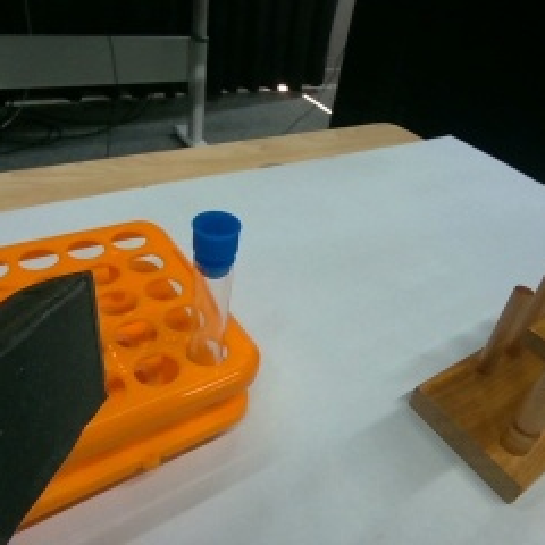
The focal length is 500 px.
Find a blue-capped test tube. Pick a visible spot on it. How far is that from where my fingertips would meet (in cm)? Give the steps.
Where the fingertips would meet: pixel (337, 306), depth ≈ 11.4 cm
Blue-capped test tube: pixel (216, 225), depth ≈ 16.7 cm
Forward = object depth − fingertip depth = 16.7 − 11.4 = 5.3 cm
Right of the fingertips ≈ -3.6 cm
Down from the fingertips ≈ -2.3 cm
Total distance = √(forward² + right² + down²) = √(5.3² + (-3.6)² + (-2.3)²) = 6.8 cm
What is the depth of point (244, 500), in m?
0.211
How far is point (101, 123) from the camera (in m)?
1.931
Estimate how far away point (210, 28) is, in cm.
213.4
